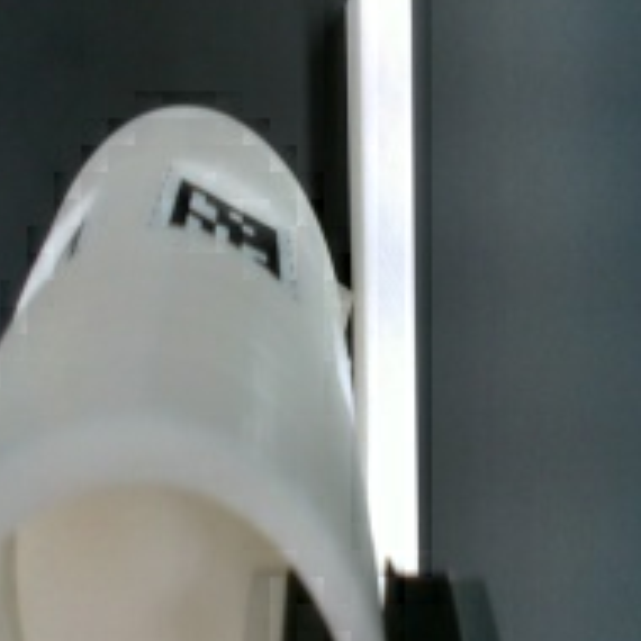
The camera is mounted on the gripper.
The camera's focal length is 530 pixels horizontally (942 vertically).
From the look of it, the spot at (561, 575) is two hundred fifty-three millimetres from the camera.
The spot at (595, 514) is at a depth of two hundred fifty-four millimetres.
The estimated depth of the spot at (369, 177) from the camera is two hundred five millimetres.
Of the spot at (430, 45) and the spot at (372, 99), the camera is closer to the spot at (372, 99).
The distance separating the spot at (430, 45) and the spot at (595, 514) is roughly one hundred forty-eight millimetres.
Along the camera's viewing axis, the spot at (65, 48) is two hundred twenty millimetres out.
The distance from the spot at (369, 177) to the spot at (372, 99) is seventeen millimetres.
